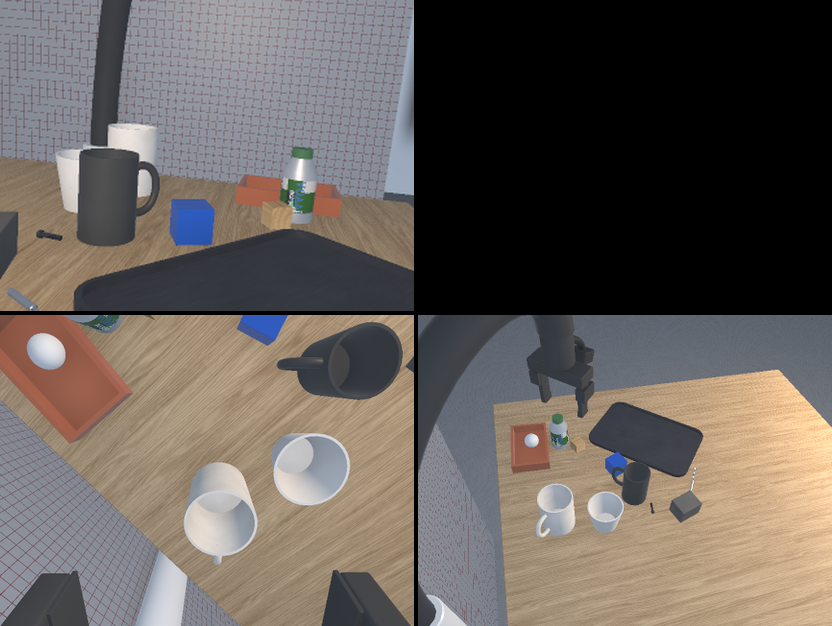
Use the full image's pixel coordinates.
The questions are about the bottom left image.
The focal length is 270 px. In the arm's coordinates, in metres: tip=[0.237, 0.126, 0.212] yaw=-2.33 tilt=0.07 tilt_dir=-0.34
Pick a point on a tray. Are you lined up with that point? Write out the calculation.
Tray: pixel (65, 384)
Spot straight below the gripper: (211, 430)
Gap right in the image ≈ -0.189 m
Gap up in the image ≈ 0.060 m
Image right, in the arm's axes = (cos(yaw), sin(yaw)) = (cos(-2.33), sin(-2.33)) = (-0.688, -0.725)
Image up, in the arm's axes = (-sin(yaw), cos(yaw)) = (0.725, -0.688)
Move = gap right * image right + gap up * image up = -0.189 * (-0.688, -0.725) + 0.060 * (0.725, -0.688) = (0.174, 0.096) m
New position = tip + move = (0.237, 0.126) + (0.174, 0.096) = (0.411, 0.222) m
Length of the move = sqrt(0.174^2 + 0.096^2) = 0.199 m
Lined up (within 0.02 m)? 0.199 >= 0.02, so no
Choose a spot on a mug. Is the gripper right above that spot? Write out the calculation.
Mug: pixel (220, 511)
Spot straight below the gripper: (211, 430)
Gap right in the image ≈ 0.014 m
Gap up in the image ≈ -0.121 m
Image right, in the arm's axes = (cos(yaw), sin(yaw)) = (cos(-2.33), sin(-2.33)) = (-0.688, -0.725)
Image up, in the arm's axes = (-sin(yaw), cos(yaw)) = (0.725, -0.688)
Move = gap right * image right + gap up * image up = 0.014 * (-0.688, -0.725) + (-0.121) * (0.725, -0.688) = (-0.097, 0.073) m
New position = tip + move = (0.237, 0.126) + (-0.097, 0.073) = (0.140, 0.199) m
Length of the move = sqrt((-0.097)^2 + 0.073^2) = 0.121 m
Lined up (within 0.02 m)? 0.121 >= 0.02, so no
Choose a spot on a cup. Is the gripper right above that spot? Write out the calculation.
Cup: pixel (310, 467)
Spot straight below the gripper: (211, 430)
Gap right in the image ≈ 0.136 m
Gap up in the image ≈ -0.049 m
Image right, in the arm's axes = (cos(yaw), sin(yaw)) = (cos(-2.33), sin(-2.33)) = (-0.688, -0.725)
Image up, in the arm's axes = (-sin(yaw), cos(yaw)) = (0.725, -0.688)
Move = gap right * image right + gap up * image up = 0.136 * (-0.688, -0.725) + (-0.049) * (0.725, -0.688) = (-0.129, -0.065) m
New position = tip + move = (0.237, 0.126) + (-0.129, -0.065) = (0.108, 0.061) m
Length of the move = sqrt((-0.129)^2 + (-0.065)^2) = 0.144 m
Lined up (within 0.02 m)? 0.144 >= 0.02, so no
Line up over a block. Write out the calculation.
Block: pixel (262, 326)
Spot straight below the gripper: (211, 430)
Gap right in the image ≈ 0.055 m
Gap up in the image ≈ 0.120 m
Image right, in the arm's axes = (cos(yaw), sin(yaw)) = (cos(-2.33), sin(-2.33)) = (-0.688, -0.725)
Image up, in the arm's axes = (-sin(yaw), cos(yaw)) = (0.725, -0.688)
Move = gap right * image right + gap up * image up = 0.055 * (-0.688, -0.725) + 0.120 * (0.725, -0.688) = (0.049, -0.122) m
New position = tip + move = (0.237, 0.126) + (0.049, -0.122) = (0.286, 0.004) m
Length of the move = sqrt(0.049^2 + (-0.122)^2) = 0.131 m
Lined up before moving (within 0.02 m)? 0.131 >= 0.02, so no
